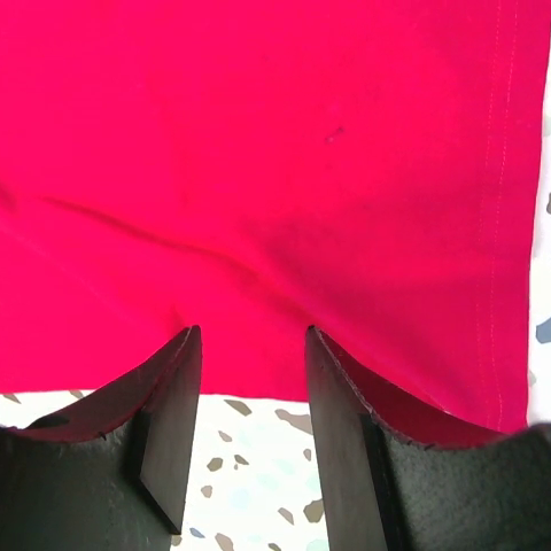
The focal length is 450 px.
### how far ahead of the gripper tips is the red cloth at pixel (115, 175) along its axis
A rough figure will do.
around 131 mm

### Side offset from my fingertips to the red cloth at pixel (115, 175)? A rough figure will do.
79 mm to the left

